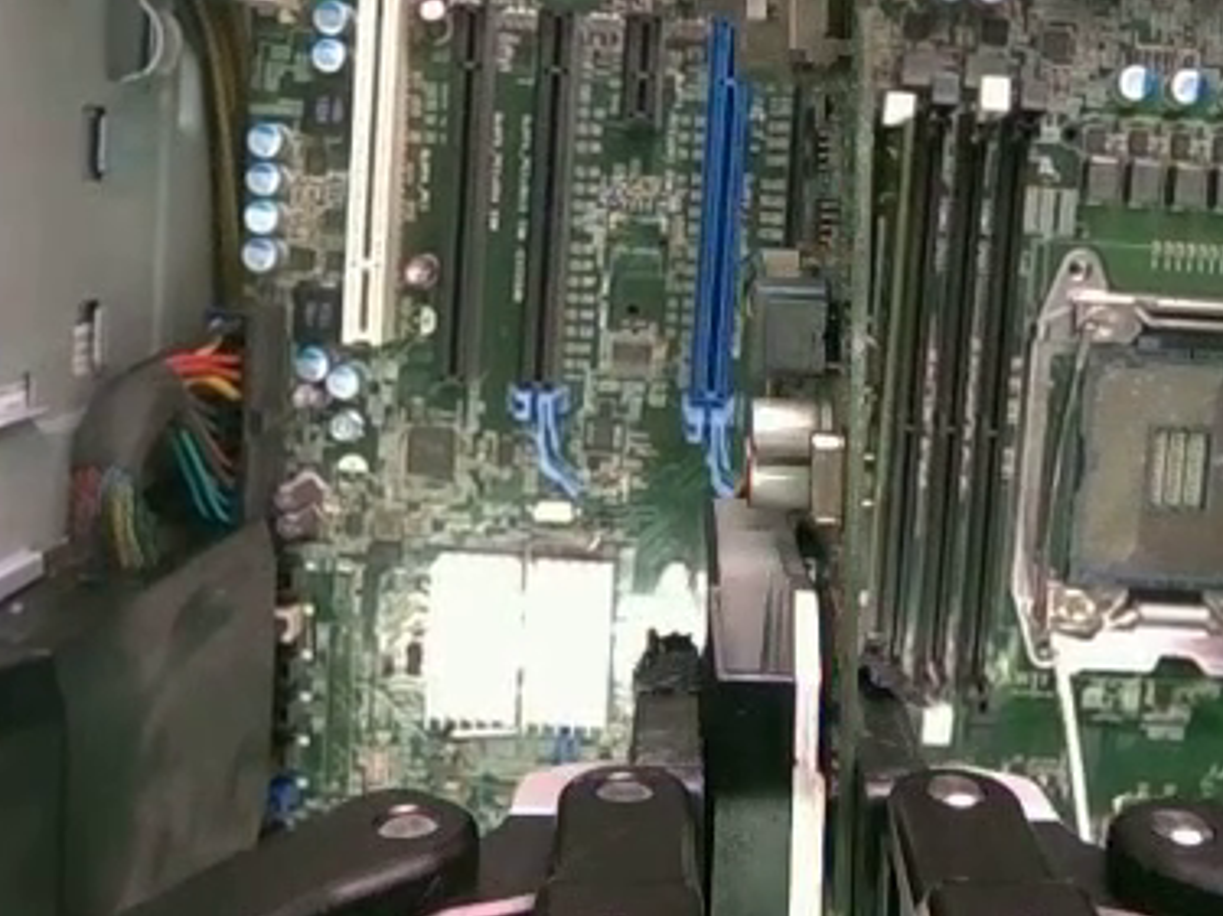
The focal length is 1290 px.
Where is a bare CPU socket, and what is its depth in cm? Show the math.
Position in the image: (1182, 458)
Edge pixels: (1178, 586), (1189, 352)
Size in pixels = sqrt((1189 - 1178)^2 + (586 - 352)^2) = 234 px
Physical size ≈ 5.8 cm
Depth = focal length * physical size / size in pixels = 1290 * 5.8 / 234 = 32.0 cm
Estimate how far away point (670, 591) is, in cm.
31.5
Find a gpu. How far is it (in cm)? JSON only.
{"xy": [774, 617], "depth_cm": 13.6}
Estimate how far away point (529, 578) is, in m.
0.313
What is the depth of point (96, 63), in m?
0.249
